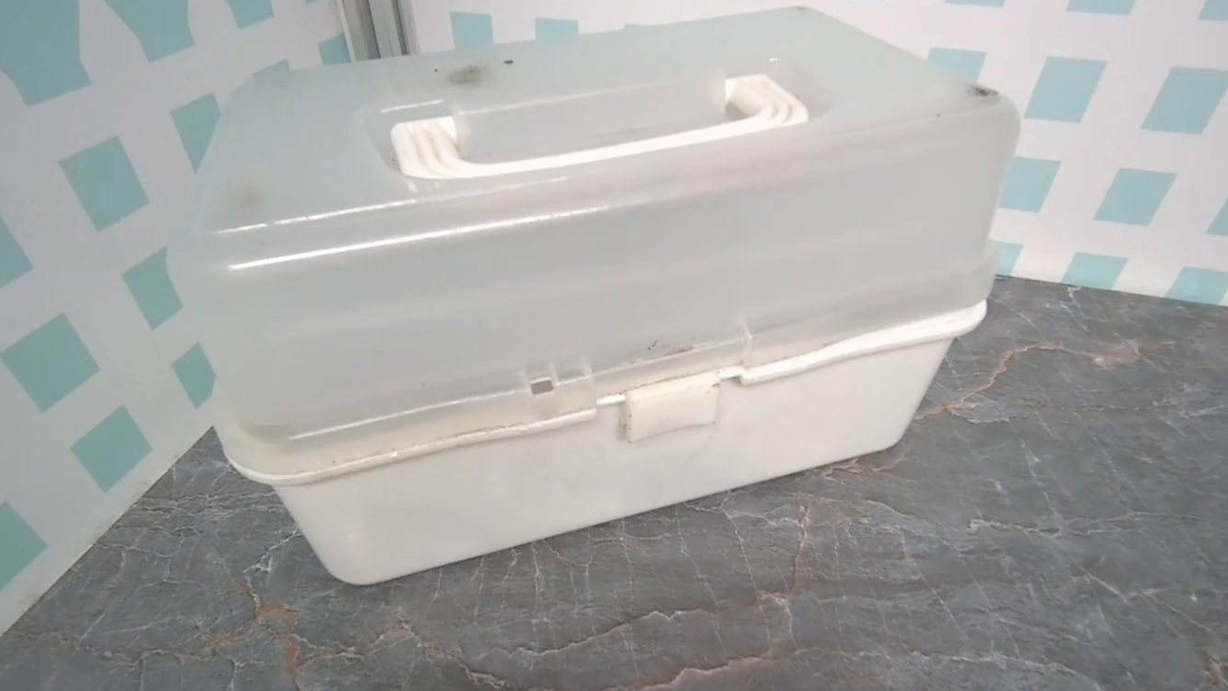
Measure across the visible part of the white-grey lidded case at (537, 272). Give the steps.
Real size ≈ 23.7 cm
Opposite edges: (210, 359), (1015, 146)
Apparent size = √((1015 - 210)² + (359 - 146)²) = 833 px
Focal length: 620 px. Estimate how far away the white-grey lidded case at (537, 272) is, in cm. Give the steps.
Distance = focal length · real size / apparent size = 620 · 23.7 / 833 = 17.6 cm
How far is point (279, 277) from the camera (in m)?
0.147
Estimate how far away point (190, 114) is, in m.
0.310
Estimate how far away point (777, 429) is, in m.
0.232
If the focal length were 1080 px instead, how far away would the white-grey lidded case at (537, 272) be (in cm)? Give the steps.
Distance = focal length · real size / apparent size = 1080 · 23.7 / 833 = 30.7 cm
